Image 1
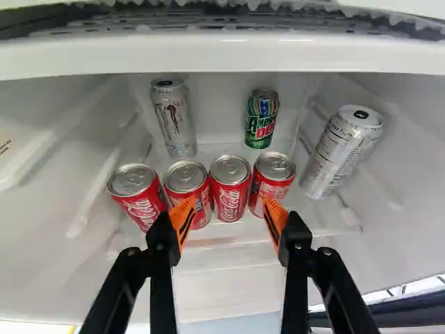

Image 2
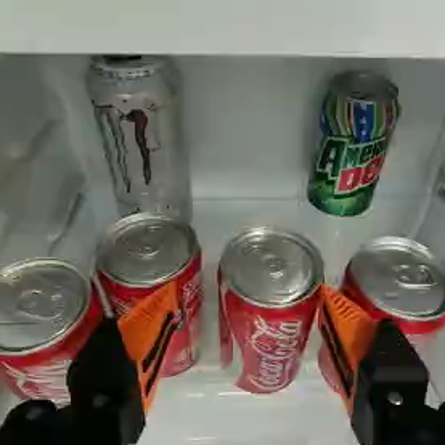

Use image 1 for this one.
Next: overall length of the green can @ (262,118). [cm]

12.7

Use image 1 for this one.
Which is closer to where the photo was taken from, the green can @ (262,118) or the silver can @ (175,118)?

silver can

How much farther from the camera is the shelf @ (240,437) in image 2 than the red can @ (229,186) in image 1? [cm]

3.2

